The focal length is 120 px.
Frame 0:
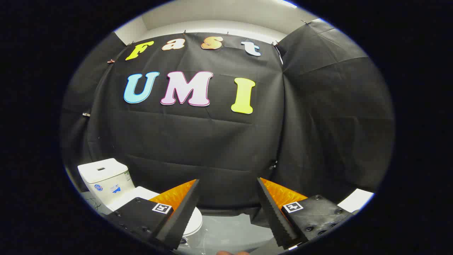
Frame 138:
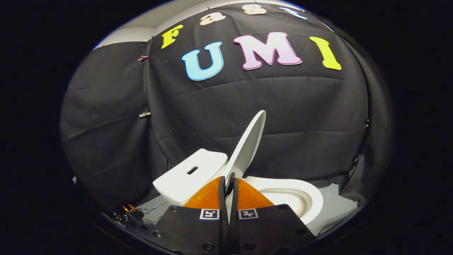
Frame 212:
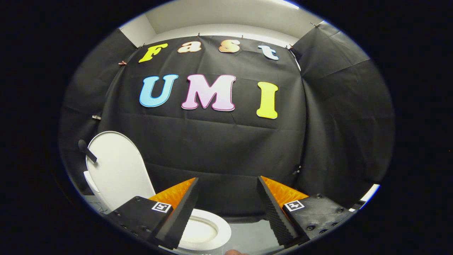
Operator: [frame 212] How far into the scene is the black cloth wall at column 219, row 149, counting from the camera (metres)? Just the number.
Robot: 0.749
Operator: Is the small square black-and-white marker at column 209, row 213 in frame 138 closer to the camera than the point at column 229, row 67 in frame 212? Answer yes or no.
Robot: yes
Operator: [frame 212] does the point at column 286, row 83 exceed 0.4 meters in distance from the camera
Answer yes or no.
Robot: yes
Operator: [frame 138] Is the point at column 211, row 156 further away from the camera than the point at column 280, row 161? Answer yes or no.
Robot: no
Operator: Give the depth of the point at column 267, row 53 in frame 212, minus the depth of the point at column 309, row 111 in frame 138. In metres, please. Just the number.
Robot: 0.368
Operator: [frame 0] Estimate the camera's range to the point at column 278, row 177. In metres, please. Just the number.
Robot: 0.824
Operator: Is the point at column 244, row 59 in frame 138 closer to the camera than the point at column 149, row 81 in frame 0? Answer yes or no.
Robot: yes
